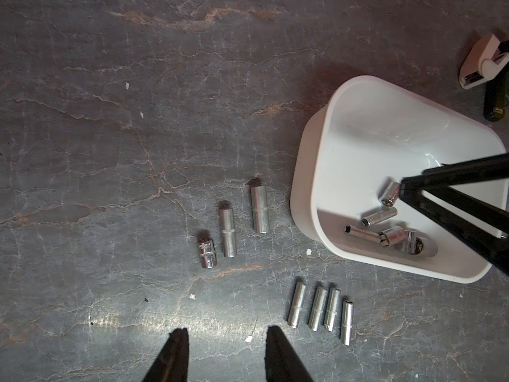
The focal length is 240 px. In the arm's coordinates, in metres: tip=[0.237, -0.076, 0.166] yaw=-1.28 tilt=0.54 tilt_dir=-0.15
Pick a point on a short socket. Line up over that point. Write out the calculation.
Short socket: pixel (206, 246)
Where the gripper would land: (190, 258)
Gap right in the picture ≈ 0.015 m
Gap up in the picture ≈ 0.012 m
Picture right, in the arm's axes = (cos(yaw), sin(yaw)) = (cos(-1.28), sin(-1.28)) = (0.287, -0.958)
Picture up, in the arm's axes = (-sin(yaw), cos(yaw)) = (0.958, 0.287)
Move = gap right × picture right + gap up × picture up = 0.015 × (0.287, -0.958) + 0.012 × (0.958, 0.287) = (0.016, -0.011) m
Goal = tip + move = (0.237, -0.076) + (0.016, -0.011) = (0.253, -0.087) m
Length of the move = √(0.016² + (-0.011)²) = 0.019 m
Lined up before moving (within 0.02 m)? 0.019 < 0.02, so yes
